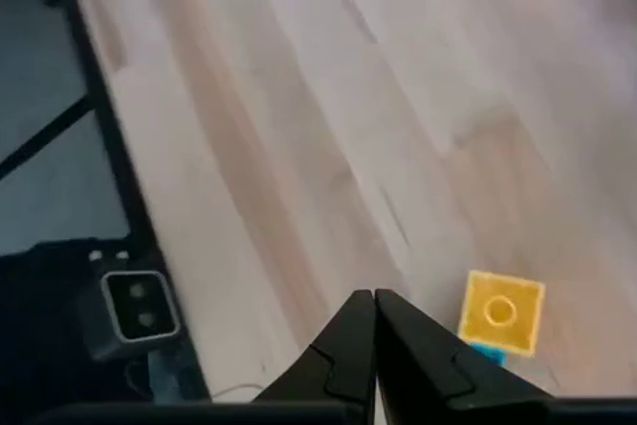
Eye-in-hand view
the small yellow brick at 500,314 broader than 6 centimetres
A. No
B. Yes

A

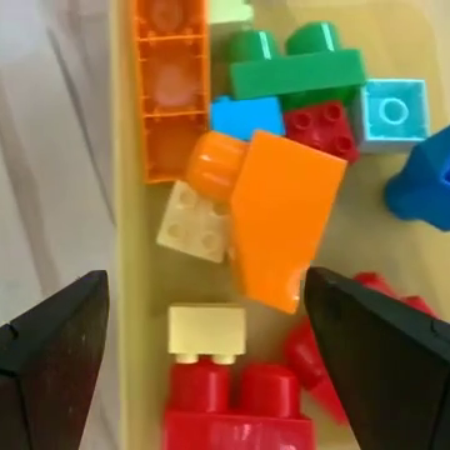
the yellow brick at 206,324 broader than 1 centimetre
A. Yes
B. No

A

